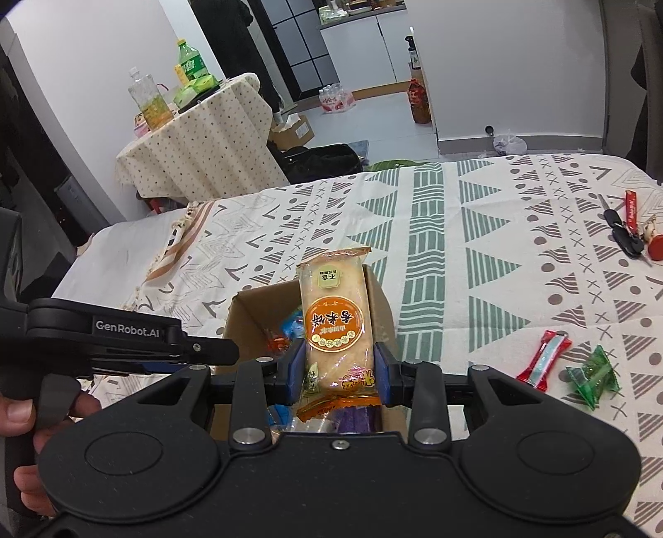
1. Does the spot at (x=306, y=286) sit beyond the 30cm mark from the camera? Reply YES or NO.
NO
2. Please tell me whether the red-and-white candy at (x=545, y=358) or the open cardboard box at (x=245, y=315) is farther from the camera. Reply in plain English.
Out of the red-and-white candy at (x=545, y=358) and the open cardboard box at (x=245, y=315), the one further from the camera is the open cardboard box.
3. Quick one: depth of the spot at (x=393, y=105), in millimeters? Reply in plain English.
From the lens, the spot at (x=393, y=105) is about 2080mm away.
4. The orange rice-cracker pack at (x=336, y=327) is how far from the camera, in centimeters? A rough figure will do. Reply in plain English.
Seen from the camera, the orange rice-cracker pack at (x=336, y=327) lies at a depth of 14cm.
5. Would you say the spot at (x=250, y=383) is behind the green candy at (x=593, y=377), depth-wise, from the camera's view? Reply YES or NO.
NO
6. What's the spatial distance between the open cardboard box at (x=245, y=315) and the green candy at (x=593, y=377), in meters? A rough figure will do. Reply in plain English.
The direct distance between the open cardboard box at (x=245, y=315) and the green candy at (x=593, y=377) works out to 0.37m.
